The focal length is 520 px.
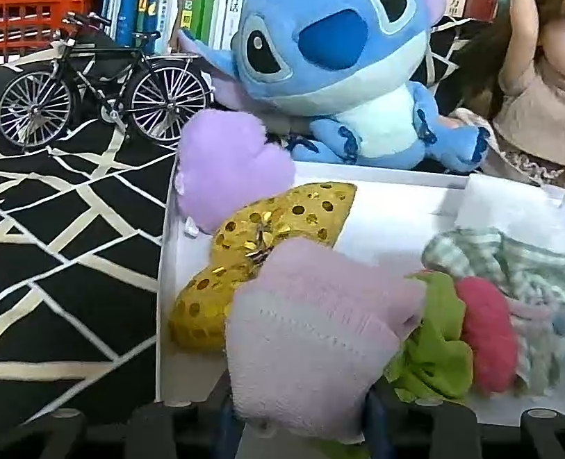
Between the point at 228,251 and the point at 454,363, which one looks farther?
the point at 228,251

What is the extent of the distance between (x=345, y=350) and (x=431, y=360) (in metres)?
0.055

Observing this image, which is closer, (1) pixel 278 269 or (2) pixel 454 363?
(1) pixel 278 269

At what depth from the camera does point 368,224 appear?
0.317m

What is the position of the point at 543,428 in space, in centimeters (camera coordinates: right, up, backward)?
(4.8, -3.6, -8.2)

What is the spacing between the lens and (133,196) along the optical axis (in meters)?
0.332

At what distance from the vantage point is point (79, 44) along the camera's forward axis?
0.373m

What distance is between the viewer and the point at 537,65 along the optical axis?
0.396 metres

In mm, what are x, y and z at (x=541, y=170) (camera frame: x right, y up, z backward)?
(230, 55, -422)

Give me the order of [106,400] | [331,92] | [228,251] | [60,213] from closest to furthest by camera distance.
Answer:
[106,400] → [228,251] → [60,213] → [331,92]

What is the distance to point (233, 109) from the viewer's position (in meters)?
0.431

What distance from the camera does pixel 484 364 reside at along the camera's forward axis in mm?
179

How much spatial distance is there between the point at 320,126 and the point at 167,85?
0.418 feet

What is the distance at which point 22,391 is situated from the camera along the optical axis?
185 mm

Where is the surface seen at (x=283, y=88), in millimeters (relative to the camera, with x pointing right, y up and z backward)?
(0, 100, -359)

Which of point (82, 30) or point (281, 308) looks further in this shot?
point (82, 30)

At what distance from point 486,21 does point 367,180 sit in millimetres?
228

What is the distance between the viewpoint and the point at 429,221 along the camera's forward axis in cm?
32.9

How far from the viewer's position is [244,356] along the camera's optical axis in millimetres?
127

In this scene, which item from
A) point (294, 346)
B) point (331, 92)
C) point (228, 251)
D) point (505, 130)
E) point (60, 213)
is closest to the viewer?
point (294, 346)

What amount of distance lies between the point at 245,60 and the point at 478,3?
0.252m

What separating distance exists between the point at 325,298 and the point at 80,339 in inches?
5.24

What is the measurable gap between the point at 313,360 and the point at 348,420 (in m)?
0.018
